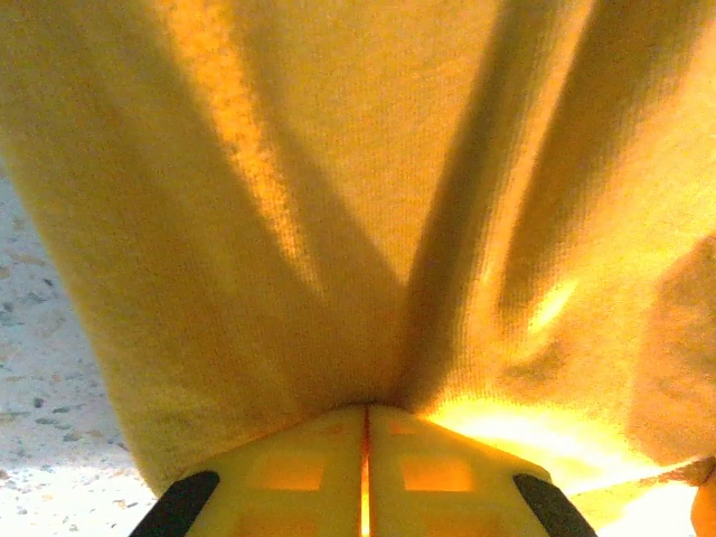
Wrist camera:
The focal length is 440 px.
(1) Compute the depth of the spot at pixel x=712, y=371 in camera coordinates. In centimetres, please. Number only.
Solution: 10.9
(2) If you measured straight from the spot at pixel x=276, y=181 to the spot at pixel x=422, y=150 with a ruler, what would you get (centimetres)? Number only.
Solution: 2.3
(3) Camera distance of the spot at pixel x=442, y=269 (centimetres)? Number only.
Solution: 7.6
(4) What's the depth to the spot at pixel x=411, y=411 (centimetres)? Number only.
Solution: 9.0
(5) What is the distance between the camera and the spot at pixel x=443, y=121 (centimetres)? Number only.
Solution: 6.5
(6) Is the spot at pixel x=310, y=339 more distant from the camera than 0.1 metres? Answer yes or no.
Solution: no
